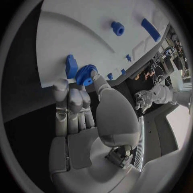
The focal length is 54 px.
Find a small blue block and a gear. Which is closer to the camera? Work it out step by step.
Small blue block: pixel (72, 66), depth ≈ 6.5 cm
Gear: pixel (85, 75), depth ≈ 12.6 cm
Depths: 6.5 < 12.6
Answer: small blue block
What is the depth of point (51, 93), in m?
0.133
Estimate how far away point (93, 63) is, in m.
0.121
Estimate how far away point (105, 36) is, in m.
0.064
